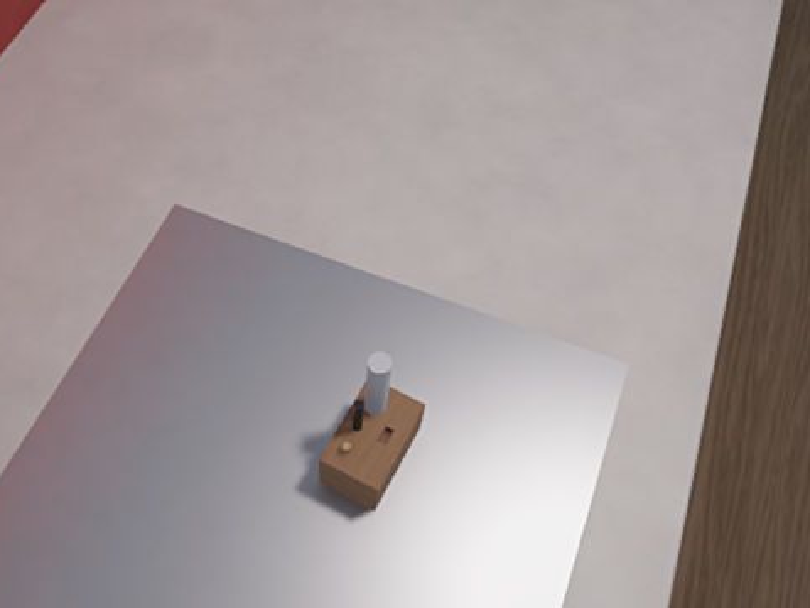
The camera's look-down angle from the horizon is 58 degrees.
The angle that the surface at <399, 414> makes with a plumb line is 90 degrees.
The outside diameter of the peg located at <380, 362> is 0.015 metres.
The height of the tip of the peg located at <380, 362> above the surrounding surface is 0.061 metres.
